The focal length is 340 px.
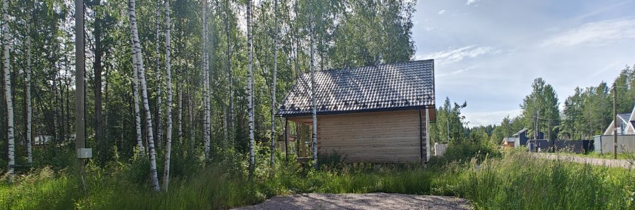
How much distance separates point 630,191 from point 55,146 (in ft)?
65.9

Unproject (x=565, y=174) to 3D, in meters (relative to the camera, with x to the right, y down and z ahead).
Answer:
(3.92, 1.09, 5.32)

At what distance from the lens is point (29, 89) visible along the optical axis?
12017mm

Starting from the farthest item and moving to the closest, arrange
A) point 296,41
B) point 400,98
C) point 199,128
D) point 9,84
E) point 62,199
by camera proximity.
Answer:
point 199,128
point 296,41
point 400,98
point 9,84
point 62,199

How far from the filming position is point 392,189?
8.49 meters

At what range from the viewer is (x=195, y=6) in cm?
1190

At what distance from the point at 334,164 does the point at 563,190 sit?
7777mm

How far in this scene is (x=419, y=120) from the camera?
12.2m

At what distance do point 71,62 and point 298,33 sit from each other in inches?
527

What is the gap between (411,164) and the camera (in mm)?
11909

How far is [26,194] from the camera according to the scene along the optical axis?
21.6ft

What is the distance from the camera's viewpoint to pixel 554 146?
268 inches

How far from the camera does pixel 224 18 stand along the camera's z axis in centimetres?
1370

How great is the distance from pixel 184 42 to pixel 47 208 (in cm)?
1014

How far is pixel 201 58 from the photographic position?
16.7 meters

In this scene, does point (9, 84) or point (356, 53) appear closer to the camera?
point (9, 84)

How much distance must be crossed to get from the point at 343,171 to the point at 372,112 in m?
3.11

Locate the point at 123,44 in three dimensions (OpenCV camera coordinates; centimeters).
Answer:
(-927, -290, 1615)

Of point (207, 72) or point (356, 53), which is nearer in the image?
point (207, 72)

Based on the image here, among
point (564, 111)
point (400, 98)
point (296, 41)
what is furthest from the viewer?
point (564, 111)

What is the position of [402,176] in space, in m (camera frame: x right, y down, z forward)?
(2.22, 1.88, 8.86)

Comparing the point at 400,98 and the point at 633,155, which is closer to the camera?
the point at 633,155

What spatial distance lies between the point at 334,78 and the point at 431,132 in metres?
24.2
